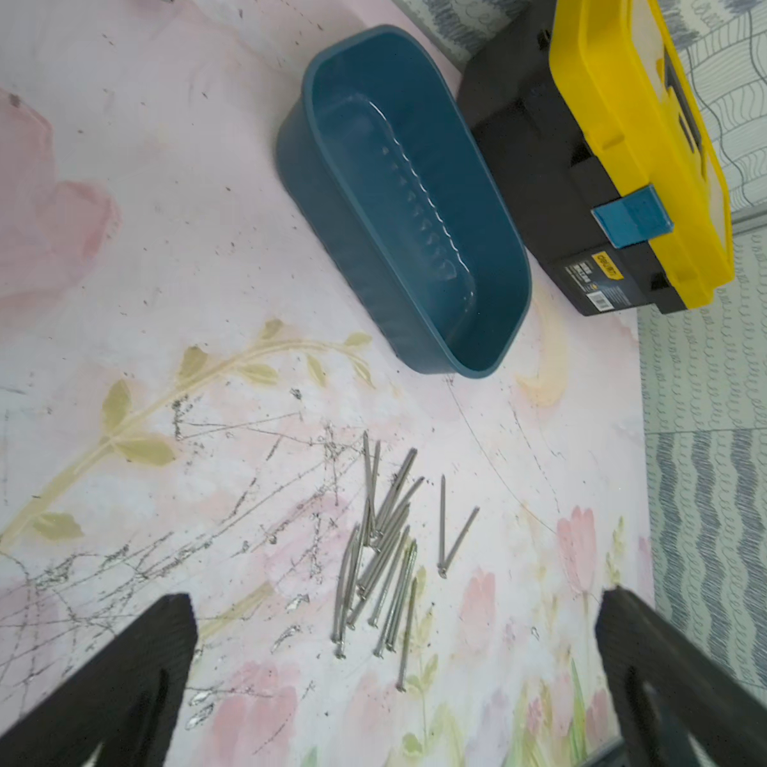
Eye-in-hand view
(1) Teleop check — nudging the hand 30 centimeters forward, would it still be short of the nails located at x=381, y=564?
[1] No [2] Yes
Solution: [1]
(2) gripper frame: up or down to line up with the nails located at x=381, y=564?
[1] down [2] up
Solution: [1]
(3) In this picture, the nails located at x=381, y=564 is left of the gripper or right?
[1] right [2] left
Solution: [2]
